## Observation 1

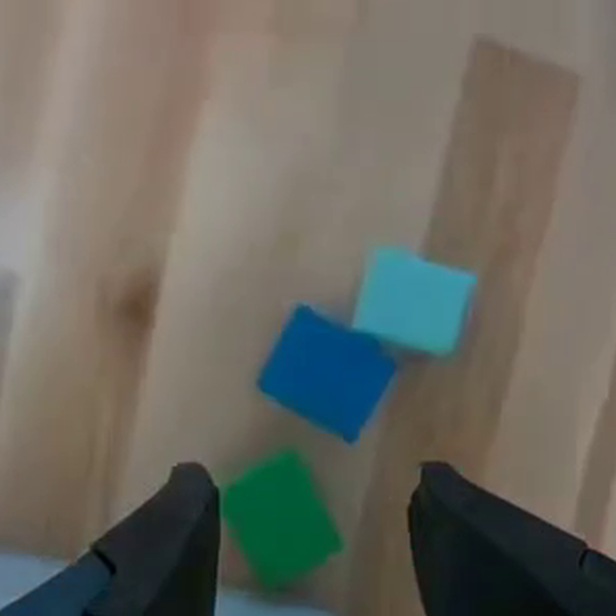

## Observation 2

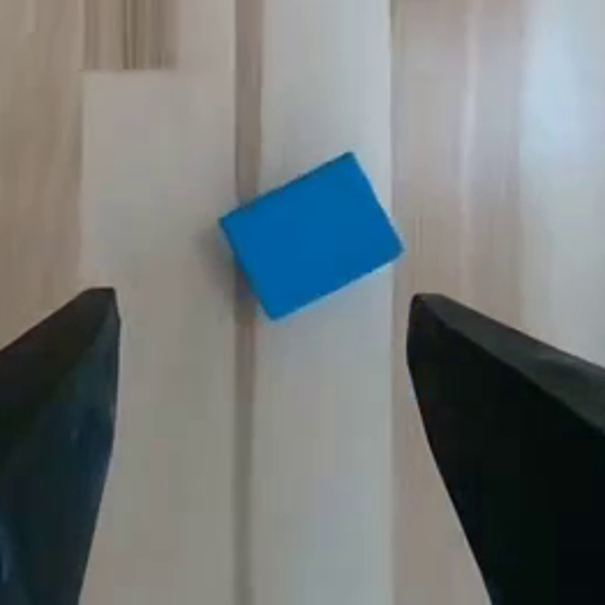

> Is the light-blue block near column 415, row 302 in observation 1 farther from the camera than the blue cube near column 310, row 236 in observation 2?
Yes
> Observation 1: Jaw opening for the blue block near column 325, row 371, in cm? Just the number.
4.0
